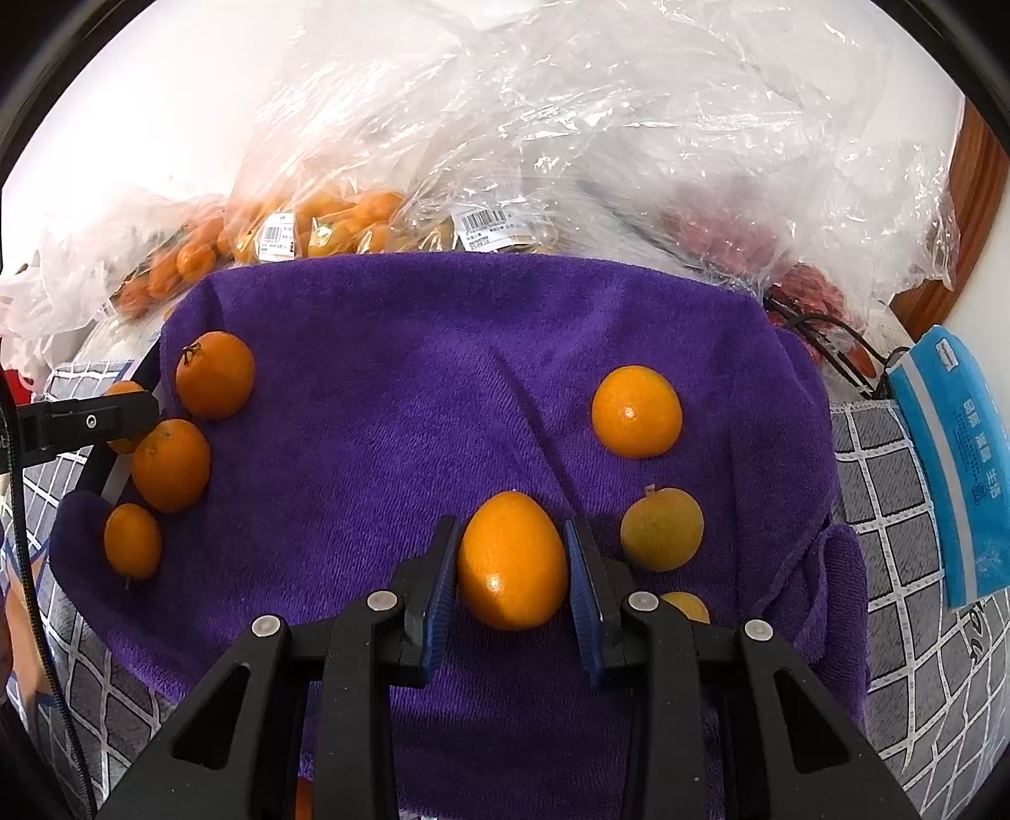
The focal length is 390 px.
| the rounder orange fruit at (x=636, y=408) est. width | 3.3 cm |
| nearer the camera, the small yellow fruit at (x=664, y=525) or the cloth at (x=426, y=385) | the small yellow fruit |
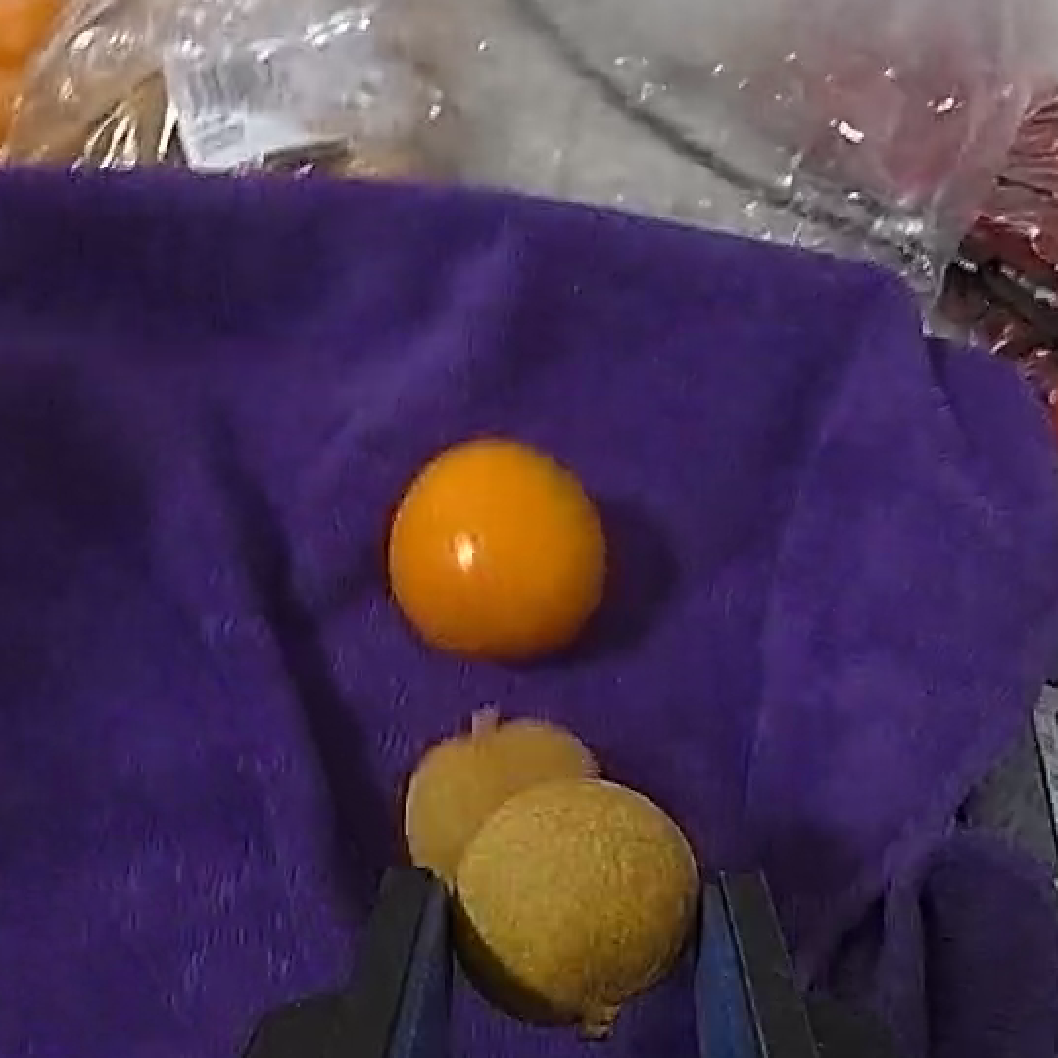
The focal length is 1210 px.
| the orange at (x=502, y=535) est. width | 3.4 cm |
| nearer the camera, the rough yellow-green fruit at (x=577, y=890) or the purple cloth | the rough yellow-green fruit |
